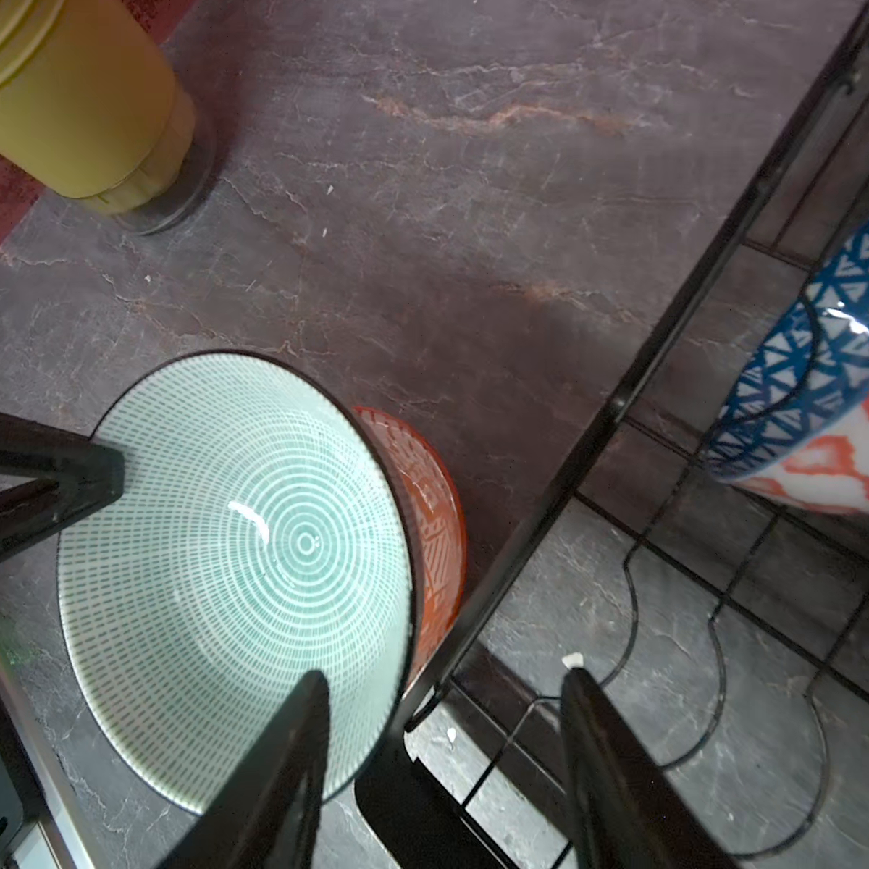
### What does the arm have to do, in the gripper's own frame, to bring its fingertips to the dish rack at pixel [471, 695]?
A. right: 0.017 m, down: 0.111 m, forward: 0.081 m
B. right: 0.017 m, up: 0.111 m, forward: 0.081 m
A

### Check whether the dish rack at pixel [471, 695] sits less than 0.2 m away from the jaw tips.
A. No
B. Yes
B

